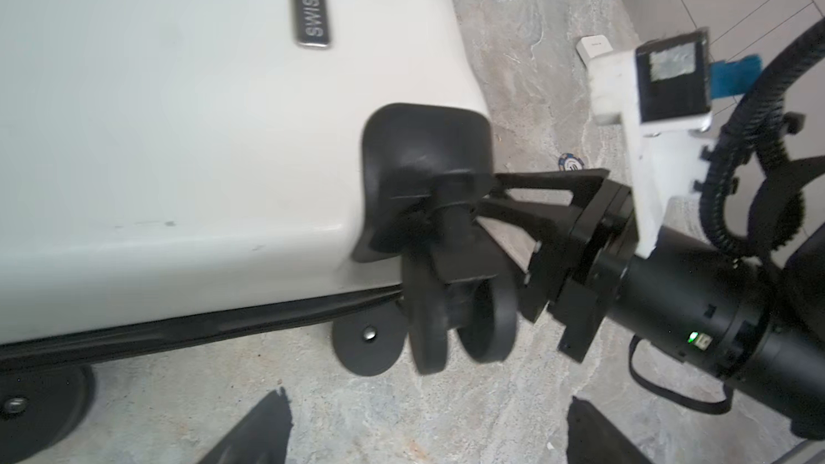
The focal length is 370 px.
(1) To line up with the gripper, should the black caster wheel at (5,417) travel right or left across the picture?
Solution: right
(2) Relative to the camera, is the black caster wheel at (5,417) closer or farther than the blue poker chip at (568,157)?
Solution: closer
(3) Considering only vertical motion in the image, which direction moves the gripper away from the black caster wheel at (5,417)?
Solution: up
(4) To reach the black caster wheel at (5,417), which way would the blue poker chip at (568,157) need to slide across the image, right or left?
Solution: left
(5) Direction in the image for moving the black caster wheel at (5,417) to the blue poker chip at (568,157)? Answer up or down.
Solution: up
